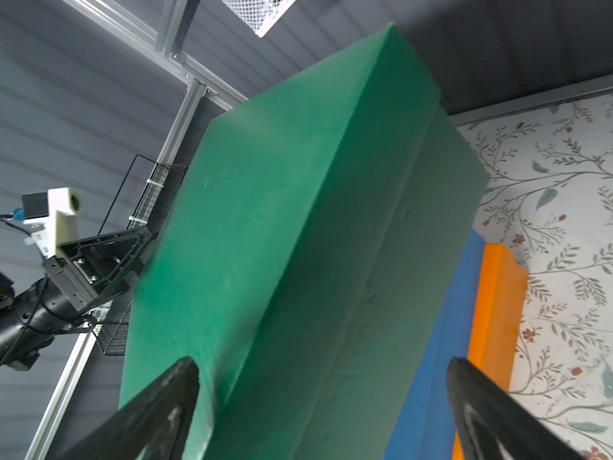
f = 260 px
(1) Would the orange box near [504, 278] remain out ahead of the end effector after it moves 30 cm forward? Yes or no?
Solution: No
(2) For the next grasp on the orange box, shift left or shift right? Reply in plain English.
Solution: My answer: right.
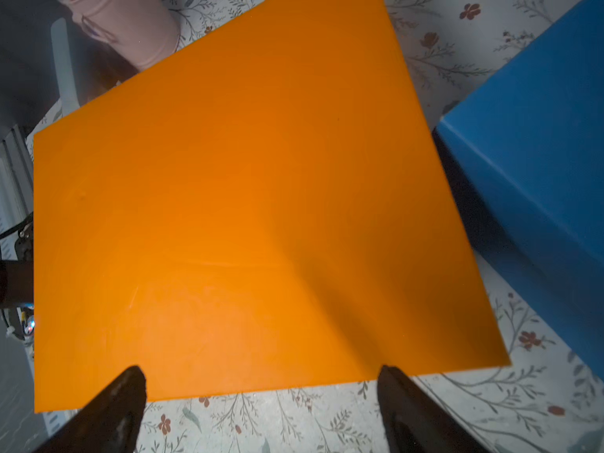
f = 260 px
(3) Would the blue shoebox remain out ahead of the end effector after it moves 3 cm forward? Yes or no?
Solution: Yes
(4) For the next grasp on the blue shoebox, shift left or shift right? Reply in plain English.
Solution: My answer: right.
